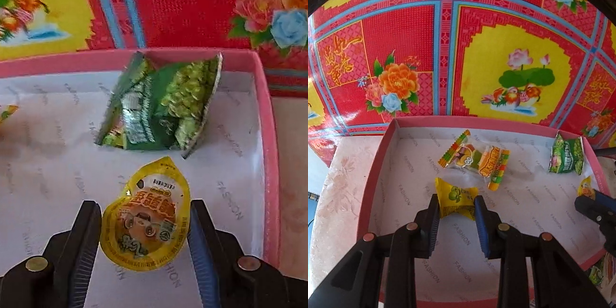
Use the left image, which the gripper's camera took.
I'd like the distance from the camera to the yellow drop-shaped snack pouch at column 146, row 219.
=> 11.2 cm
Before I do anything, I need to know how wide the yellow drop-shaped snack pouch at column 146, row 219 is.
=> 4.6 cm
